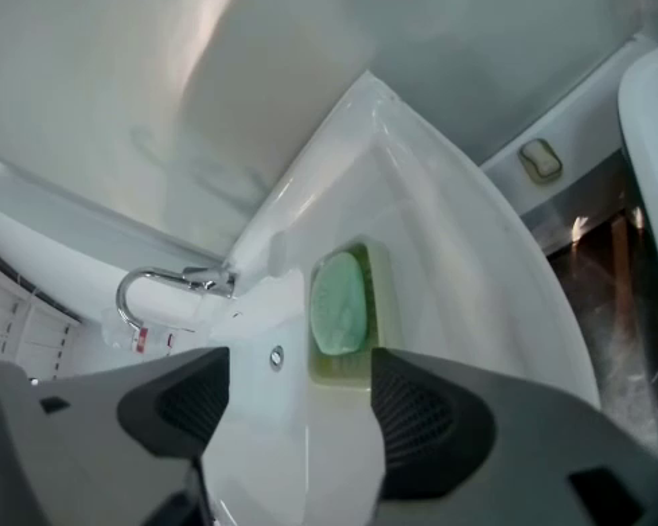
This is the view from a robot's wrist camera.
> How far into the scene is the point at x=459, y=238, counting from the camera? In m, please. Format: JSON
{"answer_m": 0.124}
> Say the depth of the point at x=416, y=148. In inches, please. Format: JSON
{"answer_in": 6.3}
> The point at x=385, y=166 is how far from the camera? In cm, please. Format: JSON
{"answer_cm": 20.4}
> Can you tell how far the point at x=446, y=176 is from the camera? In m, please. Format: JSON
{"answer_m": 0.133}
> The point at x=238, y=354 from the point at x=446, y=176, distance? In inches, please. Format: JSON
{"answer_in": 29.2}
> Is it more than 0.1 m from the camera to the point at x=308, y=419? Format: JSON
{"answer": true}
